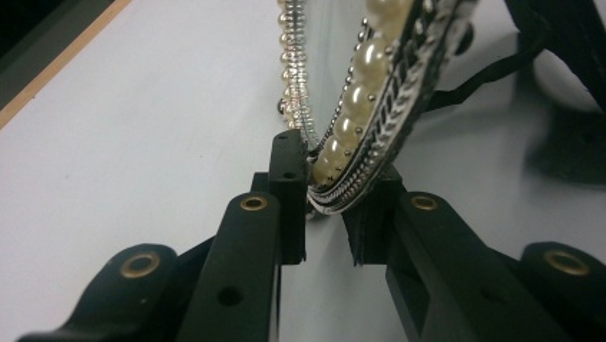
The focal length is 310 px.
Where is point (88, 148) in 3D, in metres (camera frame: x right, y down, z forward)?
(-0.145, -0.016, 0.209)

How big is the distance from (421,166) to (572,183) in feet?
0.162

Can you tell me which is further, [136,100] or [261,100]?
[136,100]

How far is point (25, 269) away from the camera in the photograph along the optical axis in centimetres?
16.8

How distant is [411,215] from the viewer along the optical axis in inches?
2.82

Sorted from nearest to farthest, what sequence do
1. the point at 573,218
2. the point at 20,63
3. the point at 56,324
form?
the point at 573,218, the point at 56,324, the point at 20,63

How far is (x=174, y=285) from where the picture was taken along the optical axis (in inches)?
2.38

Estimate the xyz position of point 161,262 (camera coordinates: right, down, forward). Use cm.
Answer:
(-2.9, 1.8, 6.2)

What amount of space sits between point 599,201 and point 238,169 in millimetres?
142

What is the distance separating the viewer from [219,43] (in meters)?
0.225

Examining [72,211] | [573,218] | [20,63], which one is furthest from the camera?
[20,63]

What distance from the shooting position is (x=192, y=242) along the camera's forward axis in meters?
0.141

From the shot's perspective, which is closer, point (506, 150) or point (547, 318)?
point (547, 318)

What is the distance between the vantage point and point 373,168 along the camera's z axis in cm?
7.5

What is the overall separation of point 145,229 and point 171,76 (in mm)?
119

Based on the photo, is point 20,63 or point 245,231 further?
point 20,63

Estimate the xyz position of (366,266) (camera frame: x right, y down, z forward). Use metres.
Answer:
(0.023, 0.035, 0.114)

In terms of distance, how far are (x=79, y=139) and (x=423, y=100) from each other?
0.788 feet

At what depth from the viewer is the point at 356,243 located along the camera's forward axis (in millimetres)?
91

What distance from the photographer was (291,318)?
11.3 cm

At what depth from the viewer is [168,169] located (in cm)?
17.3

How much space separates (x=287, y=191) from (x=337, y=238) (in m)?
0.050
